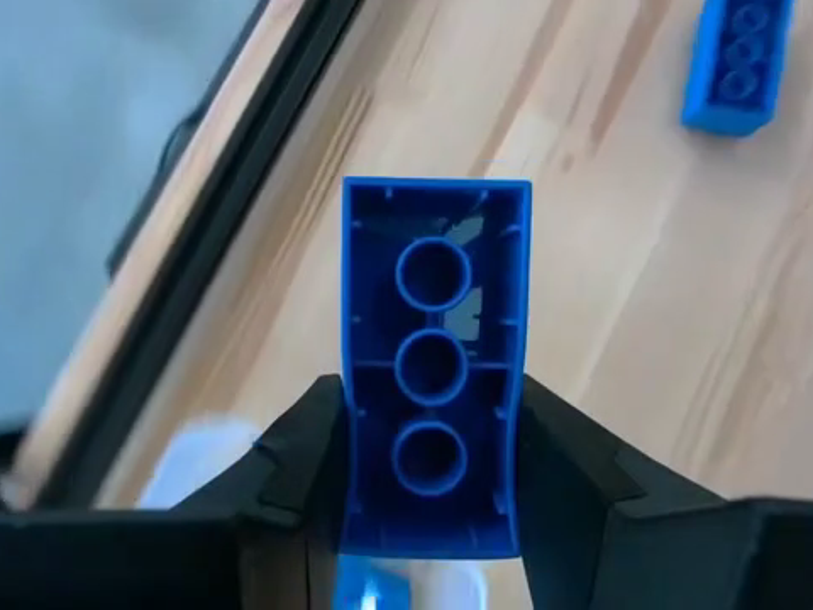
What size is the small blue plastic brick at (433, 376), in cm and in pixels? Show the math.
Actual span ≈ 6.2 cm
Opposite edges: (431, 556), (437, 180)
Span in the image = √((437 − 431)² + (556 − 180)²) = 376 px
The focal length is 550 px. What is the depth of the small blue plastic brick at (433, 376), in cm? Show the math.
Depth = focal length × actual span / span in the image = 550 × 6.2 / 376 = 9.1 cm
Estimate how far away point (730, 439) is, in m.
0.256
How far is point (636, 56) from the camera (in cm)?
27.5
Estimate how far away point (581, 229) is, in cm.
26.8
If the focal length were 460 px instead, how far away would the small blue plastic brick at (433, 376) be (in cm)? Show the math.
Depth = focal length × actual span / span in the image = 460 × 6.2 / 376 = 7.6 cm
